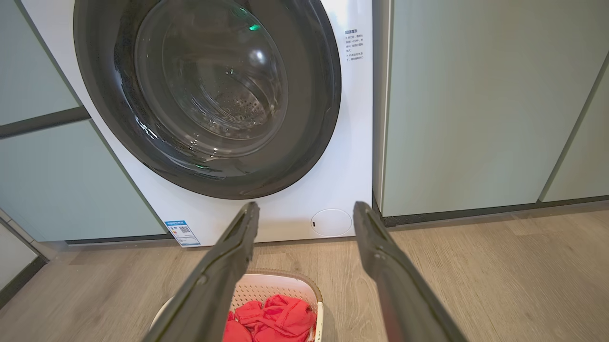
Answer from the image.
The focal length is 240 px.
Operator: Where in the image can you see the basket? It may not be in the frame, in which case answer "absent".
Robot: (280, 282)
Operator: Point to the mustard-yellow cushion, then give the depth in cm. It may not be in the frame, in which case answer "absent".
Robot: absent
